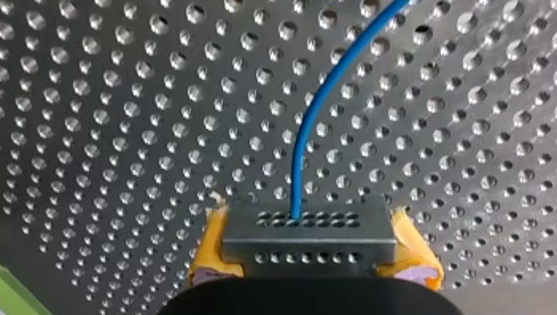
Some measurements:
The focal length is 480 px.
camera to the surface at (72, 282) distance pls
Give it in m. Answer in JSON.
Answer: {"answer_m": 0.385}
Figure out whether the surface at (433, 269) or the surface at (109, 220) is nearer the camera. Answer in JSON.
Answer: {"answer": "surface at (433, 269)"}
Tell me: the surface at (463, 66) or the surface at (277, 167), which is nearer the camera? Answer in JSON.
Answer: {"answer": "surface at (463, 66)"}
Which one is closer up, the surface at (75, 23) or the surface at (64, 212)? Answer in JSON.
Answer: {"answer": "surface at (75, 23)"}
